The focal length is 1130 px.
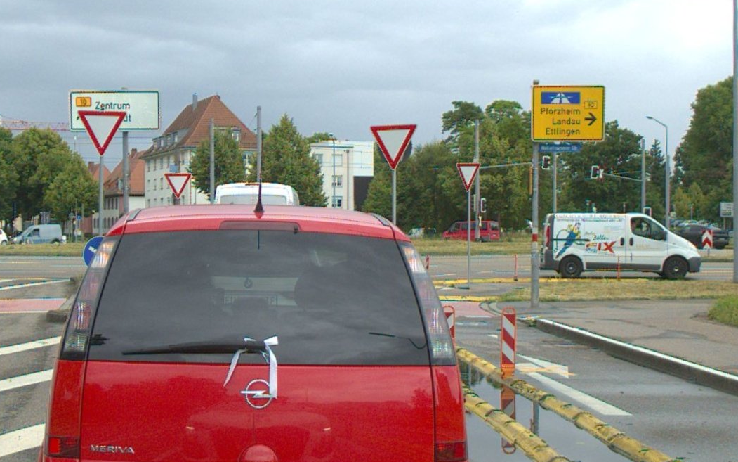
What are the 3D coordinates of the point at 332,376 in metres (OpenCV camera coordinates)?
(-0.13, 0.48, 3.94)

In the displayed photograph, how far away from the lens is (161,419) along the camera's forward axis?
386cm

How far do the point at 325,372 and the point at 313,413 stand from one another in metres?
0.14

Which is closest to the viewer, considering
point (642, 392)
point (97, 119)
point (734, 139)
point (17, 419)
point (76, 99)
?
point (17, 419)

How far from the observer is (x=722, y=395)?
38.1 feet

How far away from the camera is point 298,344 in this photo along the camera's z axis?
3.95m

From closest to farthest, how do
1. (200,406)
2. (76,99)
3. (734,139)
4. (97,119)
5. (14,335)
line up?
(200,406) → (14,335) → (97,119) → (76,99) → (734,139)

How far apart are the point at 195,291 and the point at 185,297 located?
1.00 ft

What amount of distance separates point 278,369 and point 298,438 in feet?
0.77

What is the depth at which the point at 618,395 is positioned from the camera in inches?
451

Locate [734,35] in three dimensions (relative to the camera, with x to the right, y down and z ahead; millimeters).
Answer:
(9744, -5001, 31398)

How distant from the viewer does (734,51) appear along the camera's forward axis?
31.5 metres

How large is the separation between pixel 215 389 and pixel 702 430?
652cm

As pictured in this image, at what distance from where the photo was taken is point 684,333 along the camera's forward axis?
55.2 feet

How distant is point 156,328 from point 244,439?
48cm

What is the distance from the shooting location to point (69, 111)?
2217cm

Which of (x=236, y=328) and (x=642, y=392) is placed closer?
(x=236, y=328)

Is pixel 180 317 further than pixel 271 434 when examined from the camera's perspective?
Yes

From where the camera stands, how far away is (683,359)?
13.7m

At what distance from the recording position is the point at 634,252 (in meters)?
35.5

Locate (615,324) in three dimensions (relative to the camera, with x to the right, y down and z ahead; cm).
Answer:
(388, 141, 1834)

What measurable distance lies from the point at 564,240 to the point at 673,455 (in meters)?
28.0

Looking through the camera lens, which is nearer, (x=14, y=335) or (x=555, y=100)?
(x=14, y=335)
